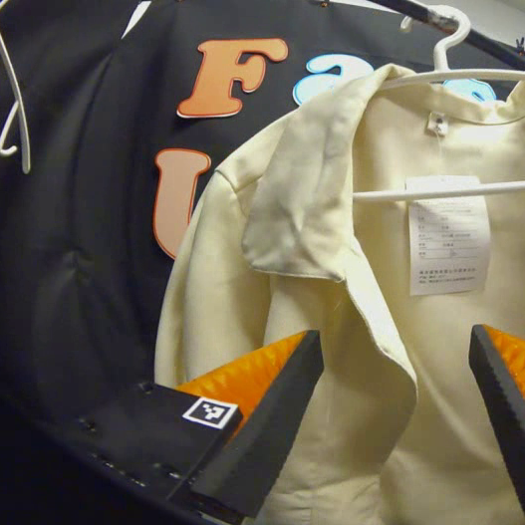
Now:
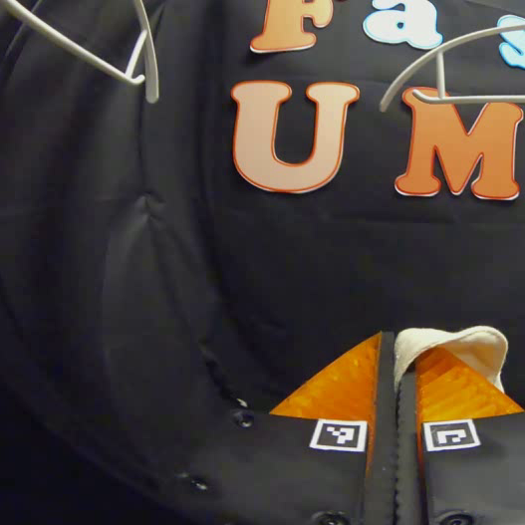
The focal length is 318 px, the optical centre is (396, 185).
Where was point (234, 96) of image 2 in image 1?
[157, 163]
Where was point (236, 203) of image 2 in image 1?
[155, 271]
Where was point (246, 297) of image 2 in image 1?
hidden
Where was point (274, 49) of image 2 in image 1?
[199, 115]
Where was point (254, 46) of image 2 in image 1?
[181, 110]
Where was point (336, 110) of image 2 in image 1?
hidden
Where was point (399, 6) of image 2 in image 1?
[335, 69]
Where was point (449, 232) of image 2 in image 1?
hidden
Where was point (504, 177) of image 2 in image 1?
hidden
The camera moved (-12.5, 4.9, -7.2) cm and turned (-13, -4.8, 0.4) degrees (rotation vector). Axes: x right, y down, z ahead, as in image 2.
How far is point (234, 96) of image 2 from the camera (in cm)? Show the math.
In image 1: (157, 163)
Lens distortion: too large to triangulate
Depth ~ 74.3 cm
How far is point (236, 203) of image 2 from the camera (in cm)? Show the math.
In image 1: (155, 271)
Lens distortion: too large to triangulate
Depth ~ 73.9 cm
